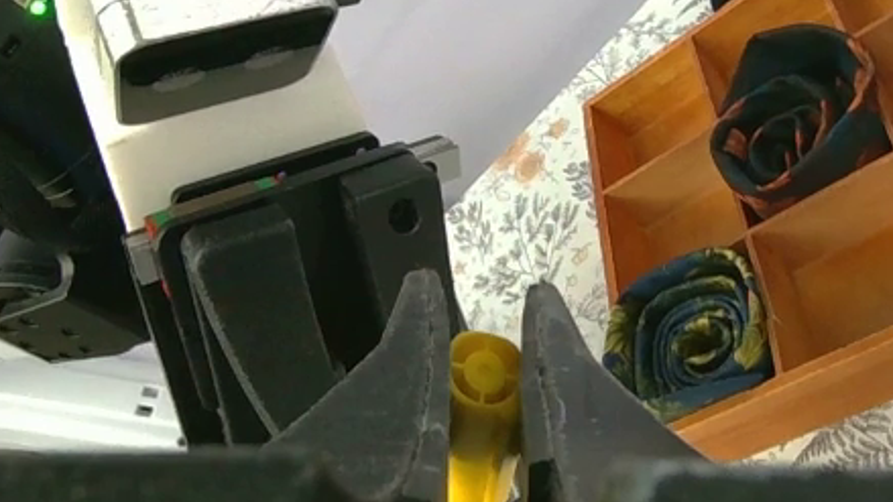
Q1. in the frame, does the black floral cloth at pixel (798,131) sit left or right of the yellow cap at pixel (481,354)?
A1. Right.

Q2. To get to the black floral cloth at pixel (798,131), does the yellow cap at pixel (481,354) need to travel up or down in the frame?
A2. Up.

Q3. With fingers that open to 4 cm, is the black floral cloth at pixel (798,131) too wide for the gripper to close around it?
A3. Yep.

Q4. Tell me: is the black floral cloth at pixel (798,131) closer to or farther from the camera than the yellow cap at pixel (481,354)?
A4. Farther.

